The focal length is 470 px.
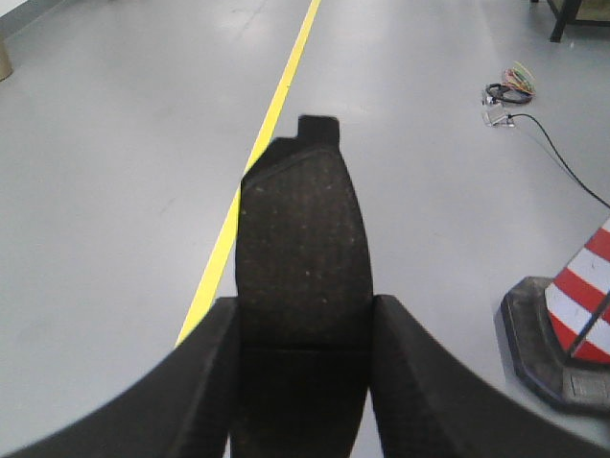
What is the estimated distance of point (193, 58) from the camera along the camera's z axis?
243.9 cm

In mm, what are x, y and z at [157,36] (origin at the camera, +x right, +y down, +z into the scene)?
(-823, -1076, 2628)

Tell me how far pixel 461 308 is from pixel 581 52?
1.92 meters

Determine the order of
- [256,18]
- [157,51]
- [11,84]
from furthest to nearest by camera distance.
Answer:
[256,18], [157,51], [11,84]

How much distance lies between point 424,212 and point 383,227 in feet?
0.54

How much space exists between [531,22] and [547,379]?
7.822ft

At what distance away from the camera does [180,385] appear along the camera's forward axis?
78 millimetres

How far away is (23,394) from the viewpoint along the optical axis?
3.777ft

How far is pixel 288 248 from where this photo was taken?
0.12 m

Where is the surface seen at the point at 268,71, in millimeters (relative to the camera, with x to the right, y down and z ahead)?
(-183, -784, 2331)

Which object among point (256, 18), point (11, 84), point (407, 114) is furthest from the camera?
point (256, 18)

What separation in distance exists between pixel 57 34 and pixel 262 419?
3119 mm

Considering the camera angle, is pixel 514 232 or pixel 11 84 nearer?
pixel 514 232

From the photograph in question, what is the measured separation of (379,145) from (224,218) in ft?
2.33

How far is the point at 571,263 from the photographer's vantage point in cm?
115.1

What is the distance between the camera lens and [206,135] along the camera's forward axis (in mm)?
1924

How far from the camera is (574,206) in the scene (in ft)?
5.35

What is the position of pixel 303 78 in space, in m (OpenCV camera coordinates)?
(-0.007, -0.736, 2.287)

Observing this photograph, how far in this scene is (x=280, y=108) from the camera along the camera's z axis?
207.6 cm

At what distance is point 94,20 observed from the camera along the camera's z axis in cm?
280.4

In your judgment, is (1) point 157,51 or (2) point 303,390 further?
(1) point 157,51

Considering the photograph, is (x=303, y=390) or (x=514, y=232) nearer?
(x=303, y=390)

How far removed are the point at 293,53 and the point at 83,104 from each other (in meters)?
1.07
